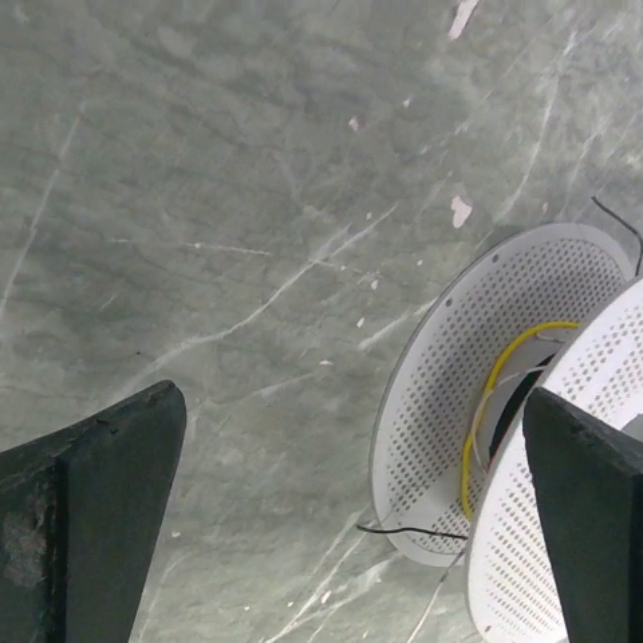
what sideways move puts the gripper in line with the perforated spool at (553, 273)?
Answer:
93mm right
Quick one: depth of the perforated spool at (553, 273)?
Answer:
288mm
